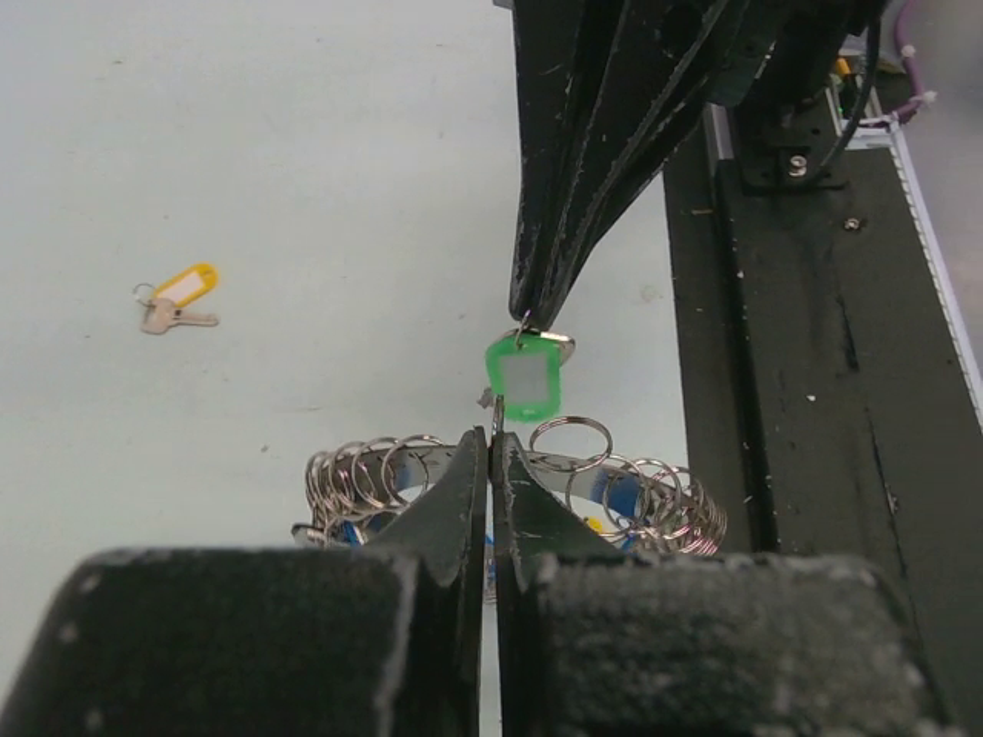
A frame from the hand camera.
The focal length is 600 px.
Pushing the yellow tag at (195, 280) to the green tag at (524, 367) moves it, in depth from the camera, closer
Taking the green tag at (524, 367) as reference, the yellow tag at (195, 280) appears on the left side in the photo.
